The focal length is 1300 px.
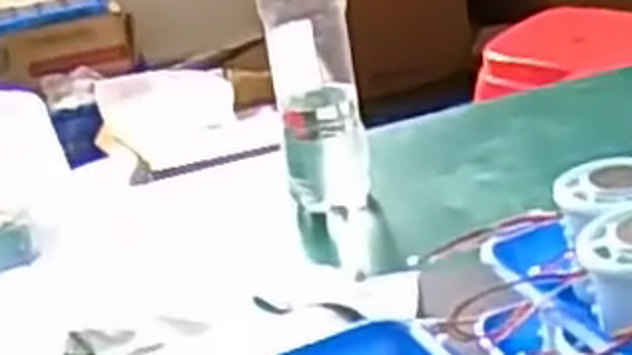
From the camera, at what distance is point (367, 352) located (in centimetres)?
71.3

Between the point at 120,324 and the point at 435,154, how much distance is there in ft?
1.068

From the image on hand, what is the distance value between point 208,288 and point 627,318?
1.372 ft

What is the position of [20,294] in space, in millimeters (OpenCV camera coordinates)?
(-204, 81, 901)

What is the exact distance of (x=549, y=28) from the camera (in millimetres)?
2377

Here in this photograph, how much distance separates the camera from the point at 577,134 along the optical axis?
1.049 meters

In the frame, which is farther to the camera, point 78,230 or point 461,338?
point 78,230

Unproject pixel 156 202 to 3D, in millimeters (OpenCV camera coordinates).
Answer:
(-132, 21, 1081)

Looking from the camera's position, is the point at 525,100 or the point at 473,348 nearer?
the point at 473,348

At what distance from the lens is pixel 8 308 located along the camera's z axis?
87.9 centimetres

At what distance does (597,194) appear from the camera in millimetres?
607

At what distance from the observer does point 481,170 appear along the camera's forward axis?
1014 mm

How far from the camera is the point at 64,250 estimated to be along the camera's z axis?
0.983 meters

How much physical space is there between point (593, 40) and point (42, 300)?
1626 mm

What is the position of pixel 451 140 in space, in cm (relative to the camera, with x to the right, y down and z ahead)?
(11.1, -3.0, 106.0)

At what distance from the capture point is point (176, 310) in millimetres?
863

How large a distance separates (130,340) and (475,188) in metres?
0.312

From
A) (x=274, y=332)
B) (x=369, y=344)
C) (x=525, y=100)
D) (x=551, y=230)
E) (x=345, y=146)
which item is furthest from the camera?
(x=525, y=100)

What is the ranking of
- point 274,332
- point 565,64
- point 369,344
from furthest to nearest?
point 565,64
point 274,332
point 369,344

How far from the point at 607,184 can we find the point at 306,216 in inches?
15.26

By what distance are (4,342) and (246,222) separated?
9.99 inches

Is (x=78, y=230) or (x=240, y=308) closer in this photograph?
(x=240, y=308)

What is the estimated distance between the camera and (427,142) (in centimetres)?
105.6
